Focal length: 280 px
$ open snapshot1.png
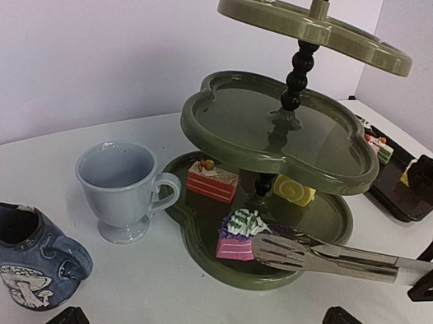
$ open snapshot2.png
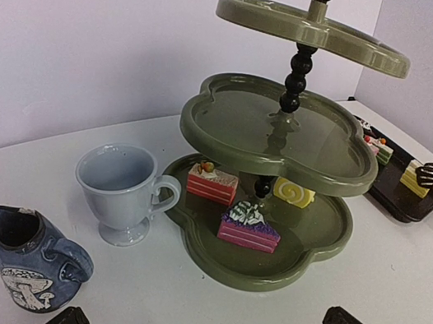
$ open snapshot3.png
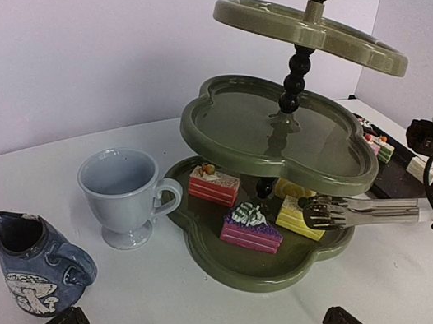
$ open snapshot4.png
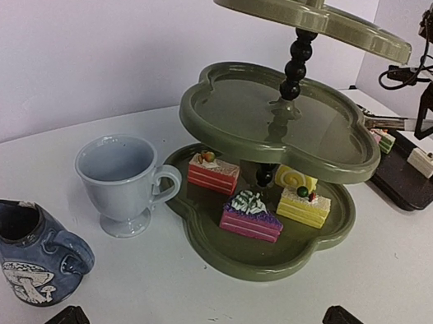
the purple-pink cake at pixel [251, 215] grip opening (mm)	72
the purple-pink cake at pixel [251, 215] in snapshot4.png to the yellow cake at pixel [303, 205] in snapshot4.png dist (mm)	72
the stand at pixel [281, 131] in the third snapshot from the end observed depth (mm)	284
